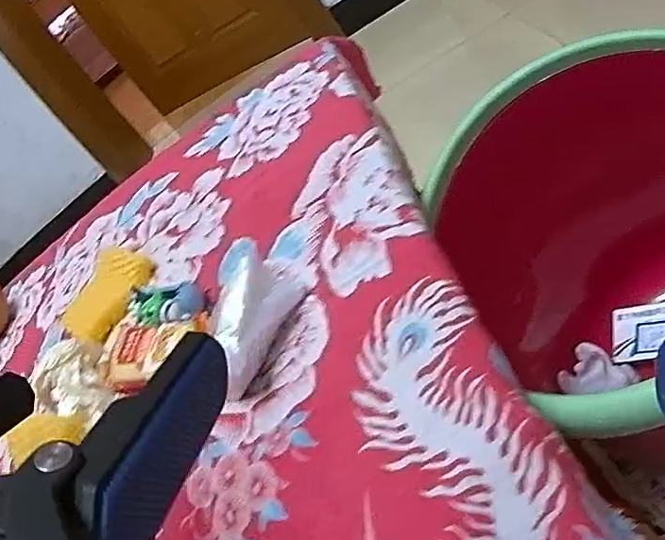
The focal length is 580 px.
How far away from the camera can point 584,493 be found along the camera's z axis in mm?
179

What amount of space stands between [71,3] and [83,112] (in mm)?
553

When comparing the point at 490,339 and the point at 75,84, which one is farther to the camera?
the point at 75,84

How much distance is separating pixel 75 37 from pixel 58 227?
1.468 m

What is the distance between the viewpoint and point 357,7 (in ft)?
5.906

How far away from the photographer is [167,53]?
2155 millimetres

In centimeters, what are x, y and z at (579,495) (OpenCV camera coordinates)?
(8.0, 8.1, 17.7)

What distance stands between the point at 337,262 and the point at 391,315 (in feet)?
0.177

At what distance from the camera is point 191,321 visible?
1.072ft

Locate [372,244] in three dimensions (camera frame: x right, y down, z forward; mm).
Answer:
(21, -13, 301)

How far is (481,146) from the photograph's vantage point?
357mm

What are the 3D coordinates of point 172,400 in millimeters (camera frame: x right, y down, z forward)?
(-29, 24, 99)

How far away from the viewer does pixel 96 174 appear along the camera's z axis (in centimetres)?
201.3

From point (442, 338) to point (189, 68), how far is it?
221.8 centimetres

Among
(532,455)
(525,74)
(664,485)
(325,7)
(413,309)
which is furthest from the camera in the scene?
(325,7)

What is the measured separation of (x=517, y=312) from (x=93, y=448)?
14.73 inches

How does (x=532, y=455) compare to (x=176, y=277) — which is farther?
(x=176, y=277)

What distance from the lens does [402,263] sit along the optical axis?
283 millimetres

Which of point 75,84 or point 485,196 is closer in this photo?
point 485,196

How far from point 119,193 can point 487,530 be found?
0.503 meters

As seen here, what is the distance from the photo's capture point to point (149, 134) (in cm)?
236.0

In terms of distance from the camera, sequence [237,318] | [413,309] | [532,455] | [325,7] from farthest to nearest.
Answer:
[325,7] → [237,318] → [413,309] → [532,455]

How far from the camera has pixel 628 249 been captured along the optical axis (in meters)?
0.432
